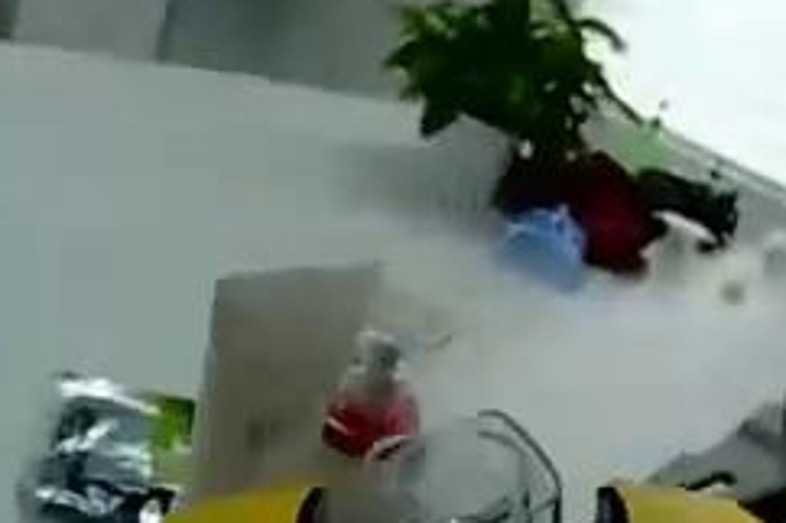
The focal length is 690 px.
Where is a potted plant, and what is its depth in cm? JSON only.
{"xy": [508, 63], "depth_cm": 100.7}
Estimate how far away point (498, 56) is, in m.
1.012
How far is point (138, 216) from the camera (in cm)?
58.1
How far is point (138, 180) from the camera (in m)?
0.655
